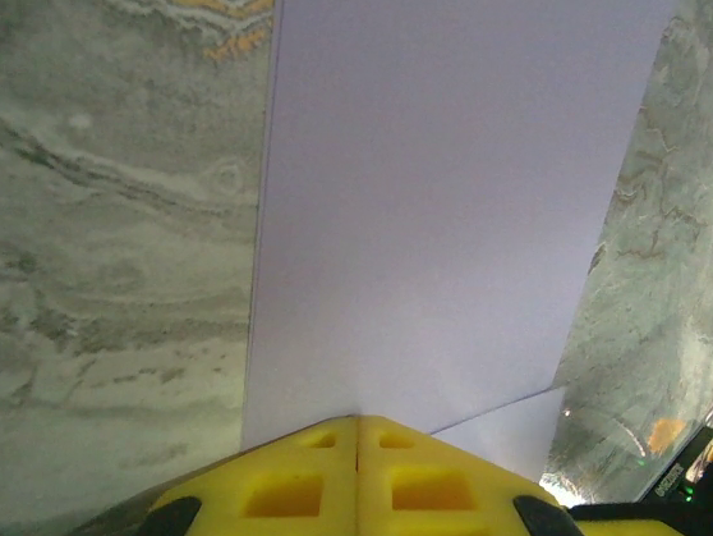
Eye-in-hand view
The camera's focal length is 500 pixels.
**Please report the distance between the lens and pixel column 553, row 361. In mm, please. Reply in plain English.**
Around 150 mm.

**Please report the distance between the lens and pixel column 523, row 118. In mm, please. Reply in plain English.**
Around 96 mm.

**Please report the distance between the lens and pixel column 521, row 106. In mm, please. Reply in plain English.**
Around 94 mm.

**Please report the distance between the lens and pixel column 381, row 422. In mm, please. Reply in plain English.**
Around 87 mm.

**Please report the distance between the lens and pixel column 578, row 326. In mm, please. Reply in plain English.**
Around 154 mm.

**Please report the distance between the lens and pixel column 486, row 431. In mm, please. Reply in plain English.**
Around 133 mm.

